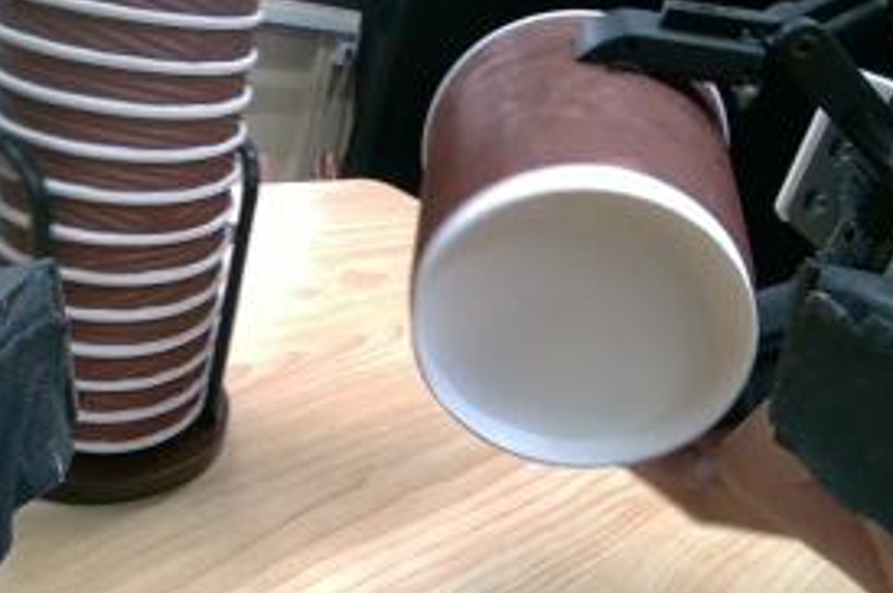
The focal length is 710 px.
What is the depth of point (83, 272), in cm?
22.7
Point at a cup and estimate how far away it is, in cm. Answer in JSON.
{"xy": [585, 298], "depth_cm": 13.9}
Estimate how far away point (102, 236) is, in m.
0.22
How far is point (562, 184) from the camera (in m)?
0.13
